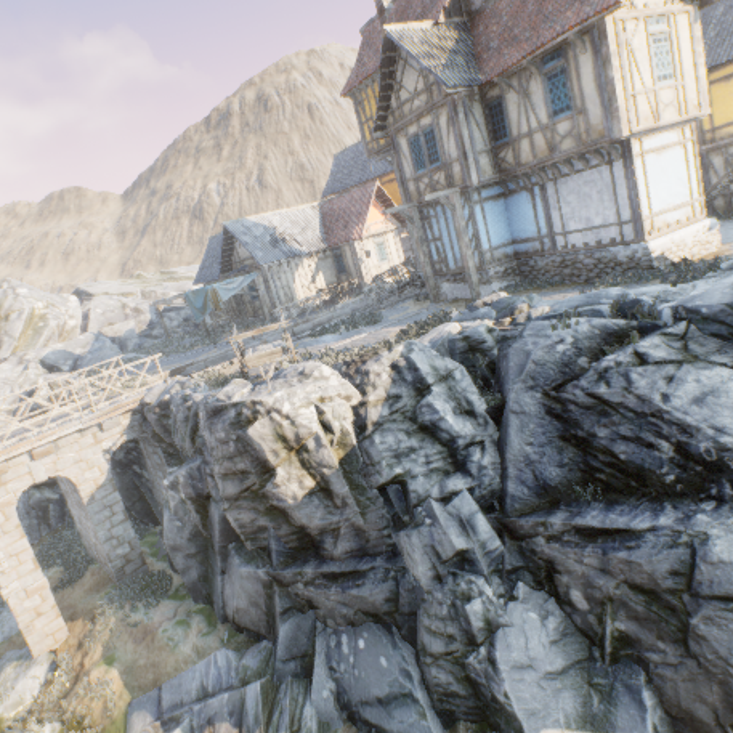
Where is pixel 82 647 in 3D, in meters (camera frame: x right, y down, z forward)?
(-9.09, 8.94, 15.90)

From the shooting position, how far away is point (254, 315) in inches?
1271

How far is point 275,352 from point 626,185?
11160 mm

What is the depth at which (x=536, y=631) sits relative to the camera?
1108 cm

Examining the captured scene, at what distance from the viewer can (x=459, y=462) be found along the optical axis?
12.0 metres

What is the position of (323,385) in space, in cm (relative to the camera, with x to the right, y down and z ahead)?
(-112, 47, 1268)

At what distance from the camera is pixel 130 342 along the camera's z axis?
36.5 meters

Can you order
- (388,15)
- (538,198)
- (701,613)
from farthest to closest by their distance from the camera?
1. (388,15)
2. (538,198)
3. (701,613)

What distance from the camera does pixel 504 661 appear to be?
428 inches

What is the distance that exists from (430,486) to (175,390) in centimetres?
966

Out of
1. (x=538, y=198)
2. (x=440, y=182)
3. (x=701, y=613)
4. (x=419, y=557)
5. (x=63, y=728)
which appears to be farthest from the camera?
(x=440, y=182)

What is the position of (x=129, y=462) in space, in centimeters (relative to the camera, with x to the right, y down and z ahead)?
(-1011, 406, 2112)

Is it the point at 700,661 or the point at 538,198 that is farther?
the point at 538,198

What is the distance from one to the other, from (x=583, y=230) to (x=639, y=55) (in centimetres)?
483

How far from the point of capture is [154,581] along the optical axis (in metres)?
17.7

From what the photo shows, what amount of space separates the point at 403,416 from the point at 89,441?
37.5 ft

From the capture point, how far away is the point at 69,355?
32027 mm

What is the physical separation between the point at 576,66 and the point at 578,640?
47.5ft

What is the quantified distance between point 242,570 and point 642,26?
1827 centimetres

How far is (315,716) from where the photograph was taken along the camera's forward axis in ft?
40.1

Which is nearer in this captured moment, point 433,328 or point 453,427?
point 453,427

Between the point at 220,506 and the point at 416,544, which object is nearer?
the point at 416,544

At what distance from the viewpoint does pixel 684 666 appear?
988 centimetres
